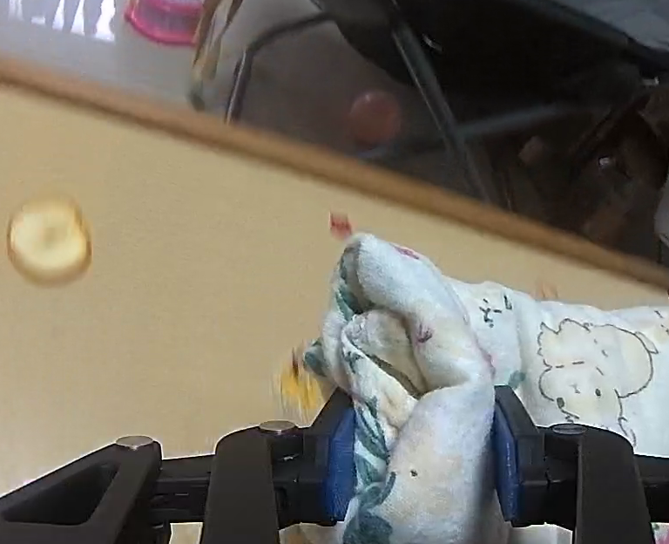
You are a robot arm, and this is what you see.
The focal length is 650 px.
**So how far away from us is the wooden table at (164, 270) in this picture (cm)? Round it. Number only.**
28

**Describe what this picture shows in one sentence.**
A black gripper with blue pads holds a bunched-up white printed cloth over a pale yellowish tabletop, with a round yellowish object off to the left and chair legs visible beyond the table's edge.

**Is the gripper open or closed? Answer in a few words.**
Partly open, closed around something

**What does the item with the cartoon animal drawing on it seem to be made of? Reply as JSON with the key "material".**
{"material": "fabric"}

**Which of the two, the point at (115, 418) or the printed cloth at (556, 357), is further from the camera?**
point at (115, 418)

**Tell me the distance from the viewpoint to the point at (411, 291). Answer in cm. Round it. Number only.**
14

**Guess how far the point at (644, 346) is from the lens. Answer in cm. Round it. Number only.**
15

